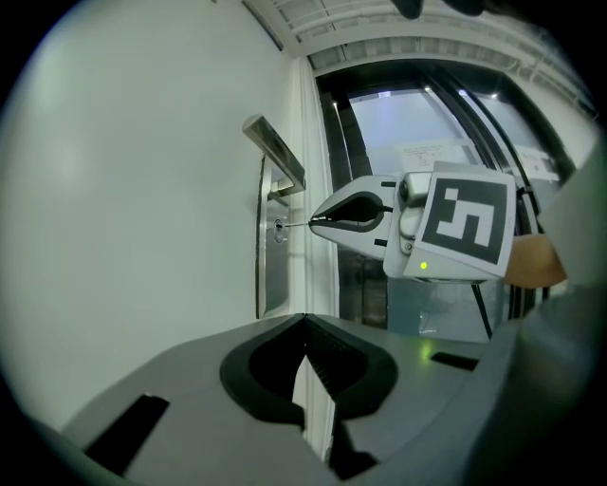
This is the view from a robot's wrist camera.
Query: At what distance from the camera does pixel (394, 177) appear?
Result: about 0.130m
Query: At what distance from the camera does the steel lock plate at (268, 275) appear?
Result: about 0.192m
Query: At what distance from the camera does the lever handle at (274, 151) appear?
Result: about 0.135m
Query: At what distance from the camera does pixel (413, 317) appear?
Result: about 0.486m
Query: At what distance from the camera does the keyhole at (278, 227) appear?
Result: about 0.219m
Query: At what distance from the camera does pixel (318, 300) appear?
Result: about 0.276m
